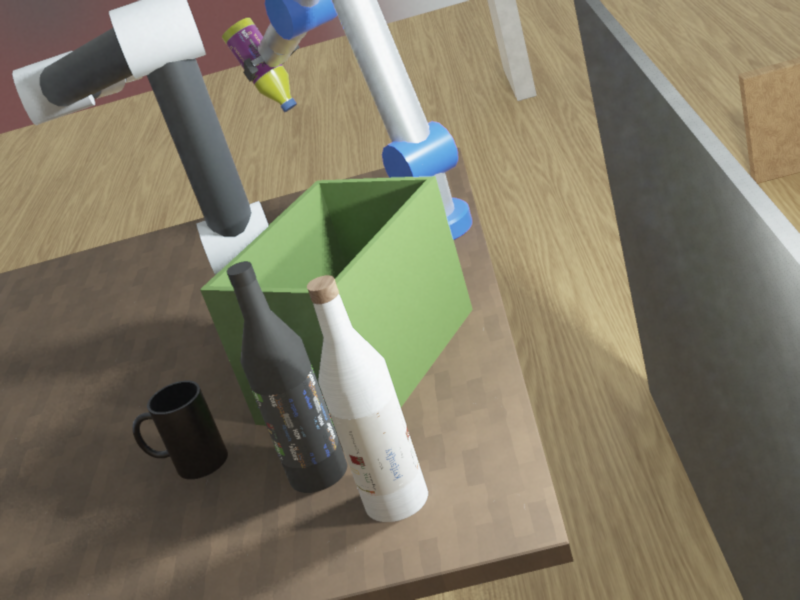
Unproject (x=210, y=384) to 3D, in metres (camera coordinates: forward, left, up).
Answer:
(1.657, 0.282, -0.126)

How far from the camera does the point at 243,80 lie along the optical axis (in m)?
5.538

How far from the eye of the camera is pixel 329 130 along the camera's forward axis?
456.9 centimetres

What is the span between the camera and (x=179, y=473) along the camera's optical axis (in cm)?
146.6

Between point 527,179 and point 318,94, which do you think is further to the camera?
point 318,94

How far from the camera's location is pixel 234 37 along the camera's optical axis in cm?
211.7

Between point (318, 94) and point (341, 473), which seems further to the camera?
point (318, 94)

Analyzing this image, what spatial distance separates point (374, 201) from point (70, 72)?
1.623 feet

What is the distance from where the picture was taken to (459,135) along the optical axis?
4139 mm

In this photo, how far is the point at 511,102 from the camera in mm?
4287

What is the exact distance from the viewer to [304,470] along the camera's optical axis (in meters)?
1.349

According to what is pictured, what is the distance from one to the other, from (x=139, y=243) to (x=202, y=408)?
85.5cm

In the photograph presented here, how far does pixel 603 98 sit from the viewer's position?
202.1 cm

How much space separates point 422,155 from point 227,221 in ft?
1.146

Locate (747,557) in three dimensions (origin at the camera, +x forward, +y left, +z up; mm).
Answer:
(1772, -553, -410)

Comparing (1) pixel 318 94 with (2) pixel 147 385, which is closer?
(2) pixel 147 385

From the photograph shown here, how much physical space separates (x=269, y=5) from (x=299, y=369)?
83.9 centimetres

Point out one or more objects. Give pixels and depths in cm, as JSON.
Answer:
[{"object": "mug", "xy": [184, 430], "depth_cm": 142.0}]
